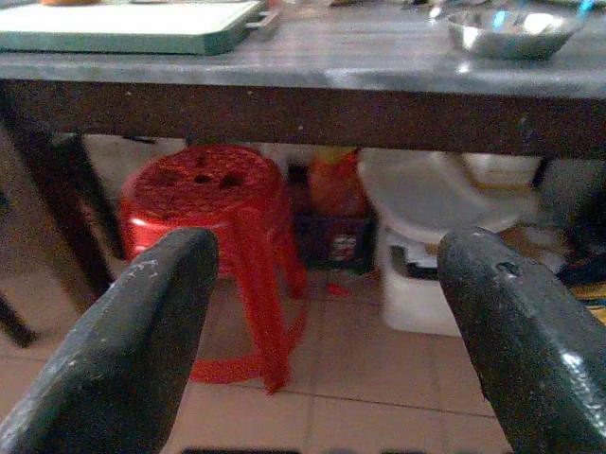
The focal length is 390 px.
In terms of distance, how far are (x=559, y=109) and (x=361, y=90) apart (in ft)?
0.651

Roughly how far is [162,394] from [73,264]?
29.29 inches

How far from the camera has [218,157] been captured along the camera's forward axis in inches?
30.53

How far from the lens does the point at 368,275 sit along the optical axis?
44.45 inches

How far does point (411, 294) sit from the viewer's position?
2.933ft

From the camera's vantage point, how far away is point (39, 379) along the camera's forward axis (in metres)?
0.056

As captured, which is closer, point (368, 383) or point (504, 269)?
point (504, 269)

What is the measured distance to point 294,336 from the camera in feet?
3.152

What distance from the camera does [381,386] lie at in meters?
0.881

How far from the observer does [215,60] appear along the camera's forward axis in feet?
1.419

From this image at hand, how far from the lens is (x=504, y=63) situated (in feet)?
1.369

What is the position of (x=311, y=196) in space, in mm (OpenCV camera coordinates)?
(17, -80, 1057)

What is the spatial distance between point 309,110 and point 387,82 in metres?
0.087

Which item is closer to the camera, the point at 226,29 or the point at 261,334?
the point at 226,29

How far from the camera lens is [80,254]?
0.685 m

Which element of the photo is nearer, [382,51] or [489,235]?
[489,235]

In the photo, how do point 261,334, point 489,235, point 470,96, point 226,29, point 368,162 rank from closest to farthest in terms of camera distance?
1. point 489,235
2. point 470,96
3. point 226,29
4. point 261,334
5. point 368,162

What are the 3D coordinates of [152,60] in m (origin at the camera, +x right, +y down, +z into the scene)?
(-0.174, -0.189, 0.439)

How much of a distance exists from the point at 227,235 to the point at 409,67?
37.9cm

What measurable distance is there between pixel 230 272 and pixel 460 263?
2.036 ft

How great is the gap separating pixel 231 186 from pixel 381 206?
373 mm

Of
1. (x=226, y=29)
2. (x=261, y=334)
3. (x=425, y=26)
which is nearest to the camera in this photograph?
(x=226, y=29)

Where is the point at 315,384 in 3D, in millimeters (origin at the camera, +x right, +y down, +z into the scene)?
(23, 365, 887)
